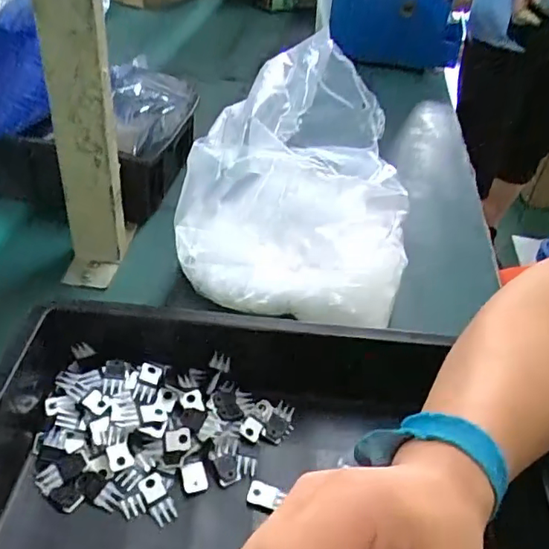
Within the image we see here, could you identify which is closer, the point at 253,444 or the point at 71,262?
the point at 253,444

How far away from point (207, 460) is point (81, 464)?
87 millimetres

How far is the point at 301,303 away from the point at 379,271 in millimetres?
76

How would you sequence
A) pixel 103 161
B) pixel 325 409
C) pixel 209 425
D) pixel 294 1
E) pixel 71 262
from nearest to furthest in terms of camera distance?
pixel 209 425 → pixel 325 409 → pixel 103 161 → pixel 71 262 → pixel 294 1

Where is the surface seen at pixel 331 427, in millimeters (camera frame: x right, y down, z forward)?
(46, 124, 456)

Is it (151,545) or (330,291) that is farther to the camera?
(330,291)

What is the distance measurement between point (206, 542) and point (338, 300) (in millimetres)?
224

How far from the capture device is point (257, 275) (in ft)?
1.586

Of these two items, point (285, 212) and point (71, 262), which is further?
point (71, 262)

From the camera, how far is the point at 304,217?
44.5cm

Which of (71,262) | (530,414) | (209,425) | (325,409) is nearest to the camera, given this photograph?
(530,414)

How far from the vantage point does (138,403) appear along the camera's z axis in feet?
1.330

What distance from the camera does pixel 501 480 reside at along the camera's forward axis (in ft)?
0.895

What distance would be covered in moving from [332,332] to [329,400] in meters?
0.065

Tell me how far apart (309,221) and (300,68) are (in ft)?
0.462

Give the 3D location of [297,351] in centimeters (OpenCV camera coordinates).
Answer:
(1.8, 6.0, 43.9)

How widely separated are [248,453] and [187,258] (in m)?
0.172

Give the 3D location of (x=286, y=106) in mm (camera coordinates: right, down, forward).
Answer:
(10, -139, 464)

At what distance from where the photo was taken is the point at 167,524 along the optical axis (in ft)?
1.232

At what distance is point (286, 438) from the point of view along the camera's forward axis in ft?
1.428

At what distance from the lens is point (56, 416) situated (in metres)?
0.409

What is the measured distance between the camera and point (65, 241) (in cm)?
59.9

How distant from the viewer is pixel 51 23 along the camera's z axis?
451 millimetres
